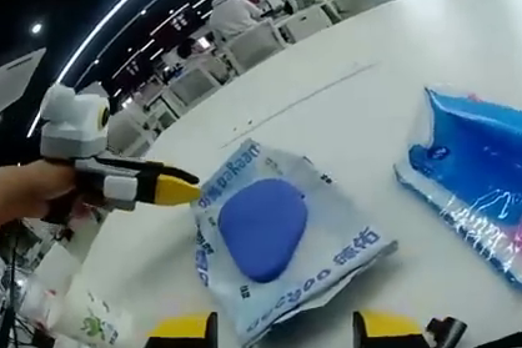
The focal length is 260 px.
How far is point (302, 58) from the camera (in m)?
0.584
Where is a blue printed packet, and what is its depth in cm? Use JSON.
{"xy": [342, 243], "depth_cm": 15.3}
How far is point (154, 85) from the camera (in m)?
2.999
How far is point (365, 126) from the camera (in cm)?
24.3
